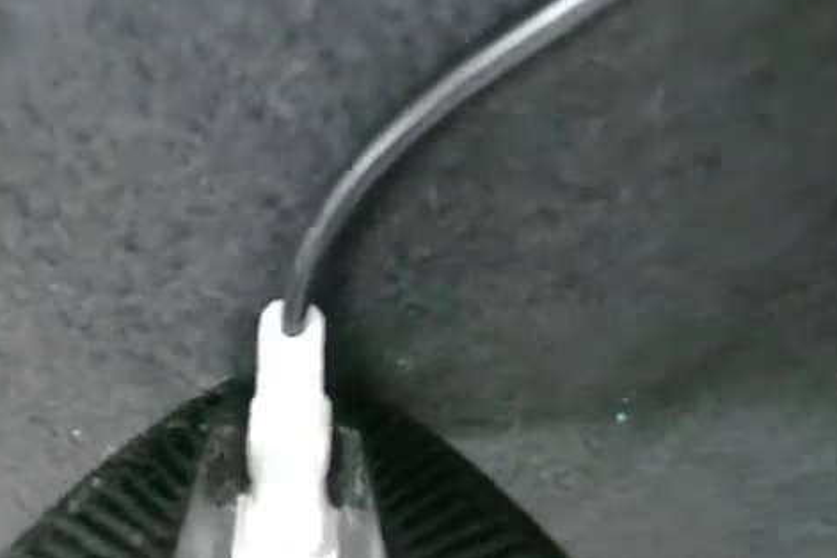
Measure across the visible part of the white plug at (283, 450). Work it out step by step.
Actual size: about 1.2 cm
Edges: (247, 450), (329, 450)
Apparent size = 329 - 247 = 82 px
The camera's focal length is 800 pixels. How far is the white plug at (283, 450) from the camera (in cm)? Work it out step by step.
Depth = focal length * actual size / apparent size = 800 * 1.2 / 82 = 11.7 cm
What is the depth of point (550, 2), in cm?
7.0
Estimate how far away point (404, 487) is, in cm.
10.4
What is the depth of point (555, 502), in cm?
13.6
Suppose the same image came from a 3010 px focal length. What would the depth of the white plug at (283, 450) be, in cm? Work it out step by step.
Depth = focal length * actual size / apparent size = 3010 * 1.2 / 82 = 44.0 cm
